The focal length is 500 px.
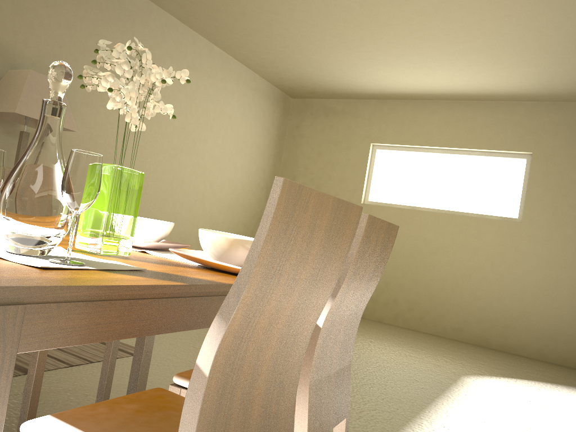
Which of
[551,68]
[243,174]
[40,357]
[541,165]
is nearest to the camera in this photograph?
[40,357]

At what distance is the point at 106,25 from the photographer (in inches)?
179

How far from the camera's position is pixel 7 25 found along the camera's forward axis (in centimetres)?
378

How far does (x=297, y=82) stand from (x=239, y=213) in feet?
6.37

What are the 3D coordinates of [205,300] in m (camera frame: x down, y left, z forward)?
(0.19, 0.19, 1.12)

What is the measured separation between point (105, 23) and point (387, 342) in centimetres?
414

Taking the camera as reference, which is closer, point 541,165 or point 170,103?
point 170,103

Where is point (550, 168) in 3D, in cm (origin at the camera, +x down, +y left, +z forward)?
(-55, -306, 581)

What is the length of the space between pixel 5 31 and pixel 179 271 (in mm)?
3471

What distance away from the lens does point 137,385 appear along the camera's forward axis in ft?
7.51

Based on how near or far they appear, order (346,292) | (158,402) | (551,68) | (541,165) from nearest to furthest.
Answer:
(158,402), (346,292), (551,68), (541,165)

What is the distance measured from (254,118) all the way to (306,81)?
0.85 m

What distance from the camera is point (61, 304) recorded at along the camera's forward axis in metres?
0.79

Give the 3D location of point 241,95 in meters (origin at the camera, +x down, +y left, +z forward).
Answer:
(-1.56, 0.61, 6.45)

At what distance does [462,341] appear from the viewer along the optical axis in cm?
605

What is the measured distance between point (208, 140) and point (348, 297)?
4866 millimetres

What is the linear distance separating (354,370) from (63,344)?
3.24 meters

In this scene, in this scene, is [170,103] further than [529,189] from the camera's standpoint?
No

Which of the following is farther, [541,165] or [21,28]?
[541,165]

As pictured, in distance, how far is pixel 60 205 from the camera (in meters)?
1.05

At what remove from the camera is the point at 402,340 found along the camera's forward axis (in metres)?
5.47

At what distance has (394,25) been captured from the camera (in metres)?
4.60

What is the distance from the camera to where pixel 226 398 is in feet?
2.88
